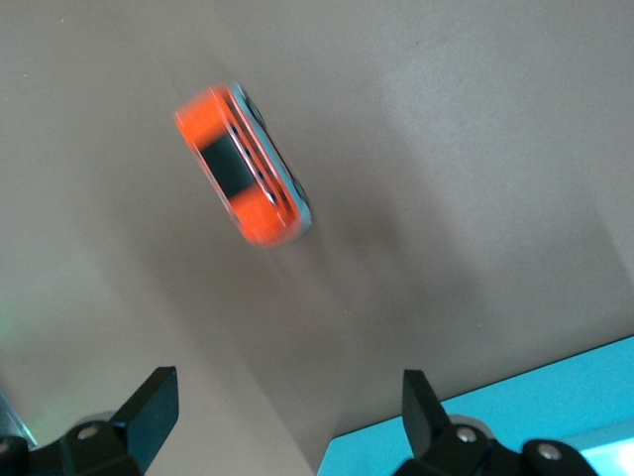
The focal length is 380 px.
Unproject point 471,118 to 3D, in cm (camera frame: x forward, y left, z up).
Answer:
(28.9, -11.5, 9.2)

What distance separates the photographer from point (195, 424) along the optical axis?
41.6 cm

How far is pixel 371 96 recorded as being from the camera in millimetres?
299

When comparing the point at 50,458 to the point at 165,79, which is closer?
the point at 50,458

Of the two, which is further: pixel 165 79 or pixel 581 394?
pixel 165 79

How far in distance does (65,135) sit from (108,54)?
3.53 inches

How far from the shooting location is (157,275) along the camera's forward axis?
14.95 inches

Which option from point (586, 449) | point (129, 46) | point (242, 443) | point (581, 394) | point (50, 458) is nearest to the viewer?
point (50, 458)

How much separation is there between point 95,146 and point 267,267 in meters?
0.200

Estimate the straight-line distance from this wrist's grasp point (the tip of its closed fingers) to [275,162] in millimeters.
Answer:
177

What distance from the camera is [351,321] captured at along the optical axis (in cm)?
34.9

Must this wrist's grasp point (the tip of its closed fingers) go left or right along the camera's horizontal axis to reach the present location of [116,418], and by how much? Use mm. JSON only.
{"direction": "left", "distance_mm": 51}

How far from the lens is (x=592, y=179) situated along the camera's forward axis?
0.282 meters

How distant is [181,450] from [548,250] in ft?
1.400

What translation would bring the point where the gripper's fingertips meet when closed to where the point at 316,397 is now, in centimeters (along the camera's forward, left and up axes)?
(21.1, -0.8, -9.5)

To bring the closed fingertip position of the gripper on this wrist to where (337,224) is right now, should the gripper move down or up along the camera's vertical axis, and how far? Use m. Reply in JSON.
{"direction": "up", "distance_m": 0.073}

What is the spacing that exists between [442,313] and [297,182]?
167 millimetres

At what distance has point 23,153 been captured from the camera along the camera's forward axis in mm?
378

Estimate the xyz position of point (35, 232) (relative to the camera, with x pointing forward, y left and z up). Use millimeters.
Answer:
(398, 298, 7)

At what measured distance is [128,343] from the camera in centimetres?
40.8

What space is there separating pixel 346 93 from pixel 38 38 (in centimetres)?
28.7

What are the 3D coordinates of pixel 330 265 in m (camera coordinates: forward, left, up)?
(0.340, -0.010, -0.023)

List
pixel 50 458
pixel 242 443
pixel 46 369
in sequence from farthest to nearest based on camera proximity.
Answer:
pixel 46 369, pixel 242 443, pixel 50 458

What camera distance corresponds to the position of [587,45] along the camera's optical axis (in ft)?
0.862

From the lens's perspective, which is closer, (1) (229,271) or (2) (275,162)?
(2) (275,162)

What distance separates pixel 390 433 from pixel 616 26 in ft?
1.161

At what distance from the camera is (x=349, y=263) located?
0.336 m
